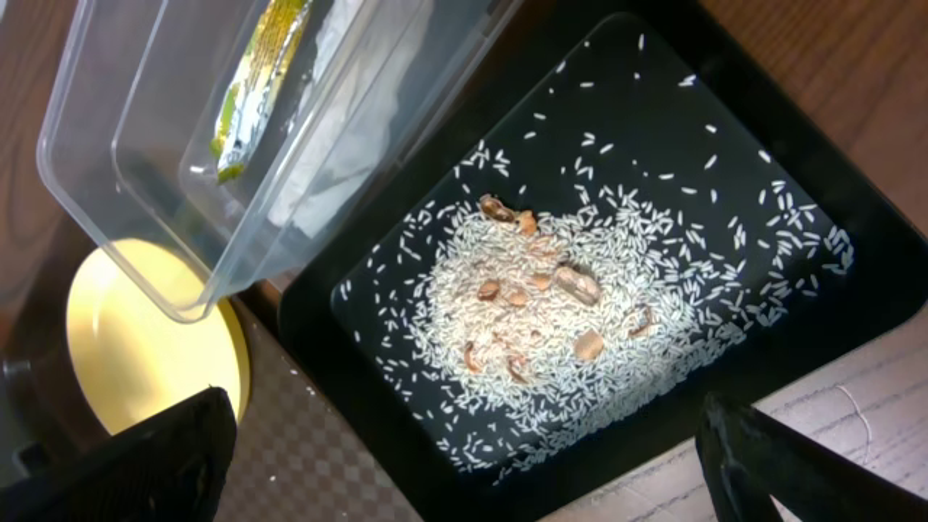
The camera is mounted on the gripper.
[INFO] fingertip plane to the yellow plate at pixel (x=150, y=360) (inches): 9
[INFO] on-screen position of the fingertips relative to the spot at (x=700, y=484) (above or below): above
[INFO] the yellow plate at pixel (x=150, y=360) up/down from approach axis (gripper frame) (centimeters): down: 16
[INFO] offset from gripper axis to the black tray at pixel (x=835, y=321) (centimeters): right: 17 and down: 4
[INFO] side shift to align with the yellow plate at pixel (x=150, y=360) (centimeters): left: 25
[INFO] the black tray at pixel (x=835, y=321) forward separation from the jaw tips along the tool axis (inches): 4
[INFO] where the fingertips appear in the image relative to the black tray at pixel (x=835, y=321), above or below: below
